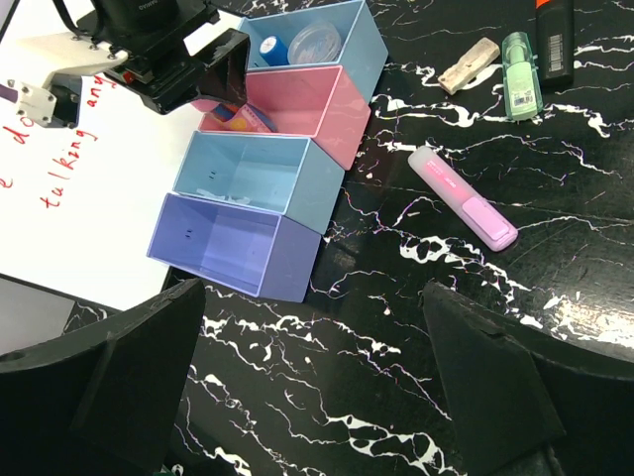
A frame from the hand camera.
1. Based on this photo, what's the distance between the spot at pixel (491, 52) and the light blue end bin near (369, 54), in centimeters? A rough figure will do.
12cm
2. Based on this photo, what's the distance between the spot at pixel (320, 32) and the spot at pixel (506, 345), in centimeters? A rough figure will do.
40cm
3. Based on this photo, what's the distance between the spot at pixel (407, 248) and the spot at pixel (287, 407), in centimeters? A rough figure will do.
19cm
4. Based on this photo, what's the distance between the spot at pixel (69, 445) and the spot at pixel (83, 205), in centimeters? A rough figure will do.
47cm
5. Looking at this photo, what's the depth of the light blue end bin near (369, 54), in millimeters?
390mm
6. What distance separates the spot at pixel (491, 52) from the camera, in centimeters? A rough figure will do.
35cm
